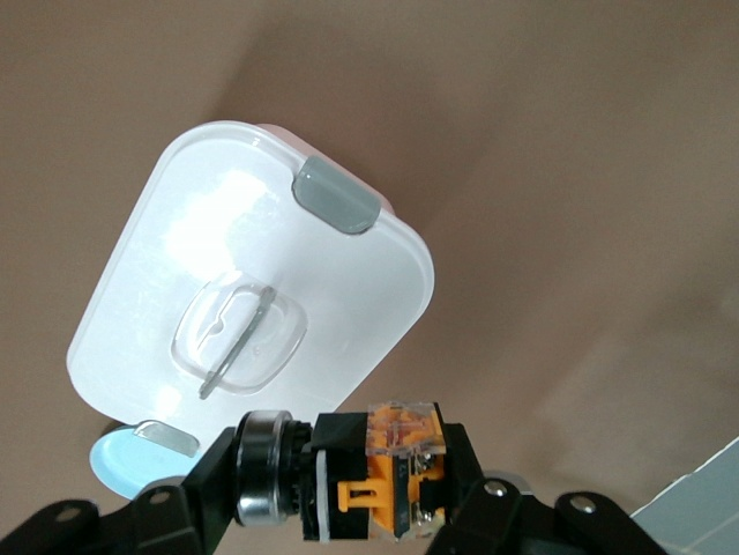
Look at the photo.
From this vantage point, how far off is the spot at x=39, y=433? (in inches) Around 26.2 in
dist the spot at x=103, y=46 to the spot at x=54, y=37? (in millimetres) Around 42 mm
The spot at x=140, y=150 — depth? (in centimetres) Around 45.9 cm
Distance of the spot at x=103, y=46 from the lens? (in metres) Around 0.411 m
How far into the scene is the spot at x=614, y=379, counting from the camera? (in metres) Around 0.624 m
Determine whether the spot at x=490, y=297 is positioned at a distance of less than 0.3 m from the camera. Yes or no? No
